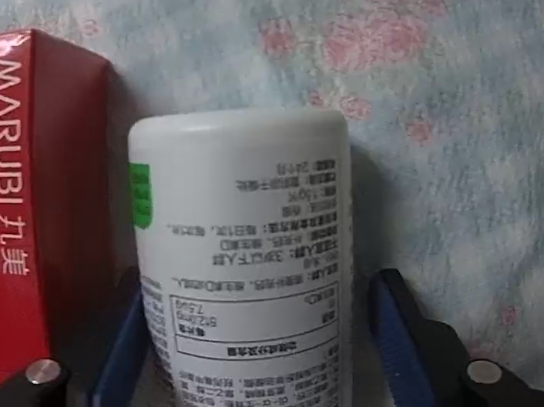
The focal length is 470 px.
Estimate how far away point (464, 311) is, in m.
0.118
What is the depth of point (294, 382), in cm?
8.6
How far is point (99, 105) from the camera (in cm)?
12.6
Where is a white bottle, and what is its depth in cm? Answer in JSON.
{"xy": [243, 198], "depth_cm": 8.1}
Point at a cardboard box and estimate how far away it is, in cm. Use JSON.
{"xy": [8, 111], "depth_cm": 9.3}
